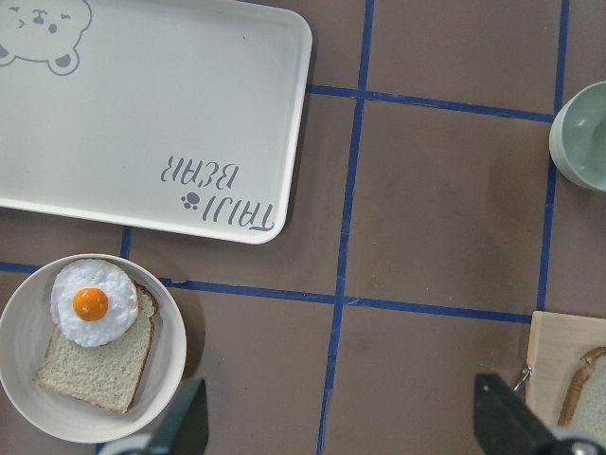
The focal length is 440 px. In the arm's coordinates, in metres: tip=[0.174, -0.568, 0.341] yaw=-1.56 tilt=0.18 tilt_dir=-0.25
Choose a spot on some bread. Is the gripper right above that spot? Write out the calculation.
Bread: at (101, 376)
Spot straight below the gripper: (303, 303)
Offset right in the picture ≈ -0.217 m
Offset up in the picture ≈ -0.073 m
Picture right, in the arm's axes = (cos(yaw), sin(yaw)) = (cos(-1.56), sin(-1.56)) = (0.011, -1.000)
Picture up, in the arm's axes = (-sin(yaw), cos(yaw)) = (1.000, 0.011)
Move = offset right · picture right + offset up · picture up = -0.217 · (0.011, -1.000) + (-0.073) · (1.000, 0.011) = (-0.075, 0.216) m
Target = tip + move = (0.174, -0.568) + (-0.075, 0.216) = (0.099, -0.352) m
Distance to move = √((-0.075)² + 0.216²) = 0.229 m
Lined up (within 0.02 m)? 0.229 ≥ 0.02, so no
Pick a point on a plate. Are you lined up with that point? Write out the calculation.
Plate: at (66, 417)
Spot straight below the gripper: (303, 303)
Offset right in the picture ≈ -0.257 m
Offset up in the picture ≈ -0.117 m
Picture right, in the arm's axes = (cos(yaw), sin(yaw)) = (cos(-1.56), sin(-1.56)) = (0.011, -1.000)
Picture up, in the arm's axes = (-sin(yaw), cos(yaw)) = (1.000, 0.011)
Move = offset right · picture right + offset up · picture up = -0.257 · (0.011, -1.000) + (-0.117) · (1.000, 0.011) = (-0.120, 0.256) m
Target = tip + move = (0.174, -0.568) + (-0.120, 0.256) = (0.054, -0.312) m
Distance to move = √((-0.120)² + 0.256²) = 0.283 m
Lined up (within 0.02 m)? 0.283 ≥ 0.02, so no
